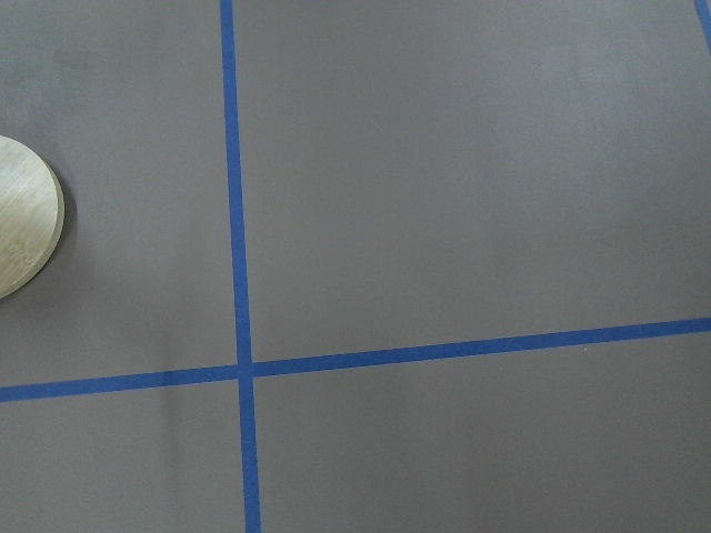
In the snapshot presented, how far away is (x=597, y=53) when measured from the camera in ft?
1.374

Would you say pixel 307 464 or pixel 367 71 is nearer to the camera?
pixel 307 464

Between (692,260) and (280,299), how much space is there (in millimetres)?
308

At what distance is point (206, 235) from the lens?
37.8cm

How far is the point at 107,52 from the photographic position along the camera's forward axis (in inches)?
16.00

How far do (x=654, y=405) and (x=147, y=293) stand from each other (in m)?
0.368

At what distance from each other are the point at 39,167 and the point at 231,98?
14.7cm

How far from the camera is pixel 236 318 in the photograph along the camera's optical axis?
367 millimetres

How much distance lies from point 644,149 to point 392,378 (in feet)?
0.871

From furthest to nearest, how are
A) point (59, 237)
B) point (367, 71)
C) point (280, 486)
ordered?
point (367, 71)
point (59, 237)
point (280, 486)

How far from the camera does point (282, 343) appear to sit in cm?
36.4

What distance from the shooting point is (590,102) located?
41.0 centimetres

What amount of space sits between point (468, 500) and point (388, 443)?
65 mm

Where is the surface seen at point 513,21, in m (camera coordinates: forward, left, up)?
(0.423, -0.129, 0.203)

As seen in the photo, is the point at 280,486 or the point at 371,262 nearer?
the point at 280,486

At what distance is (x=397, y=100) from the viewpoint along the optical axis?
0.405m

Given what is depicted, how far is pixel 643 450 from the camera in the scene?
1.171 feet

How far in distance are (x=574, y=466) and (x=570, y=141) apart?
241 mm

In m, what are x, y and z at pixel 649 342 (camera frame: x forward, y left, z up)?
(0.372, -0.212, -0.053)

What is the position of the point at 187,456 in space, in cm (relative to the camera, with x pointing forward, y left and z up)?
(34.7, 11.3, -12.6)

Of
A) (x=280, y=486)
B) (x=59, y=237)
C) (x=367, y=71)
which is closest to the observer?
(x=280, y=486)

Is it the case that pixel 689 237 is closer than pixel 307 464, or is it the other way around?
pixel 307 464

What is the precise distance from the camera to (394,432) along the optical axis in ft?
1.163
